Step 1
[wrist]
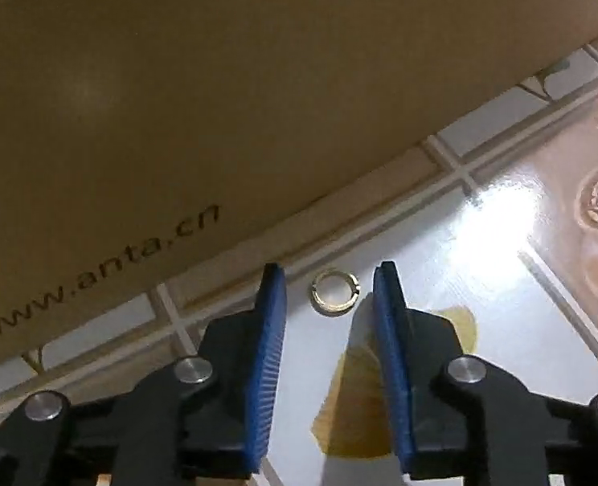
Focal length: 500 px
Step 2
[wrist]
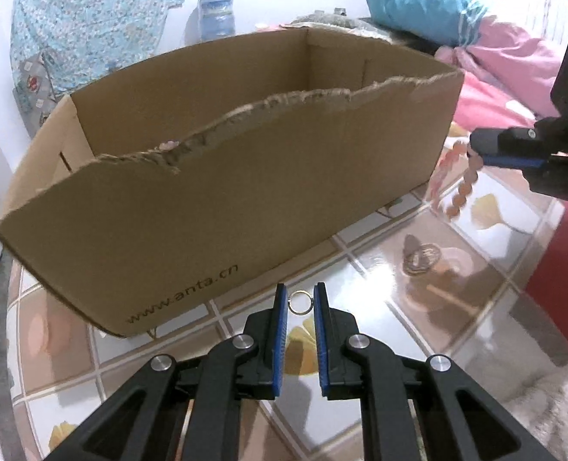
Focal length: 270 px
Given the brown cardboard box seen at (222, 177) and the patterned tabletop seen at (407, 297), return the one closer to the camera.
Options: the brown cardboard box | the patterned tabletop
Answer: the brown cardboard box
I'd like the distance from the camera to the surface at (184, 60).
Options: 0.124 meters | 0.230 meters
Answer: 0.230 meters
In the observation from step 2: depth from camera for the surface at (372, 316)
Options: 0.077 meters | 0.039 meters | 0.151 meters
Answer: 0.151 meters
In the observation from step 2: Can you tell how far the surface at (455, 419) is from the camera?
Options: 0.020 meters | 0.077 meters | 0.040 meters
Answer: 0.040 meters
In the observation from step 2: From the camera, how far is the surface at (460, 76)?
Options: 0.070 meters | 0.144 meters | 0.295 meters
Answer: 0.144 meters
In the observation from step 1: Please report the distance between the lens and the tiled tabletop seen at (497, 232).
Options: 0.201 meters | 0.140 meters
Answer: 0.140 meters
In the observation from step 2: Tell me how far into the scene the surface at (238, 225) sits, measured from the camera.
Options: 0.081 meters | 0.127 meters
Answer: 0.127 meters
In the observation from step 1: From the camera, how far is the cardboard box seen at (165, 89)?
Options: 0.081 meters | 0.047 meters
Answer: 0.081 meters
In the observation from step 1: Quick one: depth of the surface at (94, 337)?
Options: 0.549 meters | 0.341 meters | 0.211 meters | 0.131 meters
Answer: 0.131 meters
